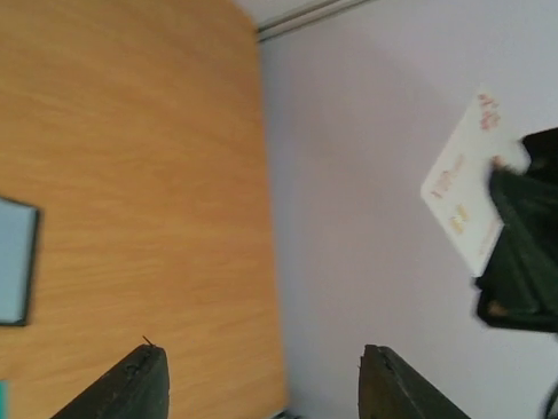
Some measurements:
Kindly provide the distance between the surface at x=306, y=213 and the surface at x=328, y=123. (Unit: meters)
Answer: about 0.167 meters
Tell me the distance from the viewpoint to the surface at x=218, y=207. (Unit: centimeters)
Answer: about 65.4 centimeters
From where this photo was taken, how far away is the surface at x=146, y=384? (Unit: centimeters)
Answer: about 8.1 centimeters
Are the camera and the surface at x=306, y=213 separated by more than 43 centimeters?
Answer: yes
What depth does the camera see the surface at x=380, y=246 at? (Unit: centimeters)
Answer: about 74.7 centimeters
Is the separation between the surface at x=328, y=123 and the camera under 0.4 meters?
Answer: no
